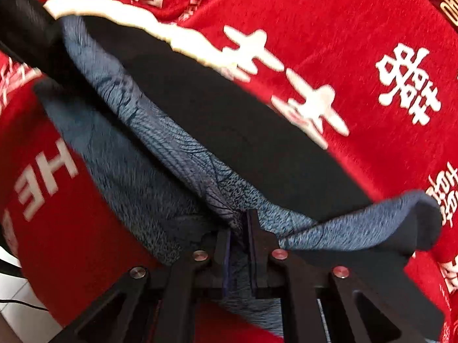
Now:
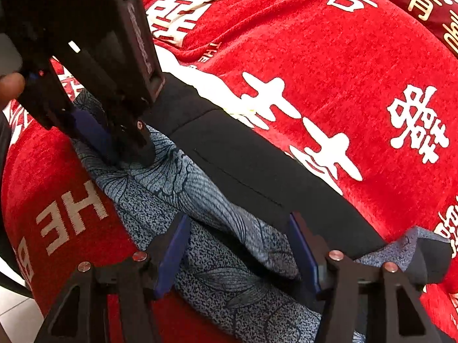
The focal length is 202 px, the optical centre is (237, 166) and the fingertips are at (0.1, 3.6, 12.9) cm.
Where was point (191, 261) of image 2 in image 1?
[155, 208]
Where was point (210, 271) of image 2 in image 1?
[173, 218]
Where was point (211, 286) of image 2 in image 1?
[176, 235]
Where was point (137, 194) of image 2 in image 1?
[100, 142]
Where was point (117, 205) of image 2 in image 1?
[85, 159]
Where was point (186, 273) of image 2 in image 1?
[151, 223]
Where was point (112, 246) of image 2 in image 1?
[83, 203]
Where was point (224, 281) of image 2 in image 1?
[187, 230]
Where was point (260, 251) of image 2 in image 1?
[224, 207]
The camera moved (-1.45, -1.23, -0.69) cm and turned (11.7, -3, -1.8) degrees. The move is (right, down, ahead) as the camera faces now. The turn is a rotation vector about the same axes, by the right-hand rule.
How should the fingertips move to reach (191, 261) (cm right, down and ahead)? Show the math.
Same point in image 1: (155, 208)
Lens distortion: large, but it has little effect on this depth
With the camera's turn undone = (155, 208) rotated by (-11.7, 3, 1.8) degrees = (160, 250)
Parallax in x = 160 - 191 = -31 px
Pixels from centre = 160 - 237 = -77 px
Depth = (focal length * move right - pixels from centre * move ahead) / parallax = (202 * (-1.45) - (-77) * (-0.69)) / (-31) = (-292.9 - 53.13) / (-31) = -346.03 / (-31) = 11.2 cm
Right of the camera: about -2.8 cm
Down from the camera: about 5.8 cm
From the fingertips = (right, down, depth) - fingertips = (-2.8, 5.8, 11.2) - (0.1, 3.6, 12.9) = (-2.9, 2.2, -1.7) cm
Between the fingers? maybe
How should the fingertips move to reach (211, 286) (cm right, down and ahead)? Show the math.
Same point in image 1: (176, 235)
Lens distortion: large, but it has little effect on this depth
With the camera's turn undone = (176, 235) rotated by (-11.7, 3, 1.8) degrees = (179, 282)
Parallax in x = 179 - 211 = -32 px
Pixels from centre = 179 - 237 = -58 px
Depth = (focal length * move right - pixels from centre * move ahead) / parallax = (202 * (-1.45) - (-58) * (-0.69)) / (-32) = (-292.9 - 40.02) / (-32) = -332.92 / (-32) = 10.4 cm
Right of the camera: about -1.5 cm
Down from the camera: about 7.1 cm
From the fingertips = (right, down, depth) - fingertips = (-1.5, 7.1, 10.4) - (0.1, 3.6, 12.9) = (-1.6, 3.5, -2.5) cm
Between the fingers? no
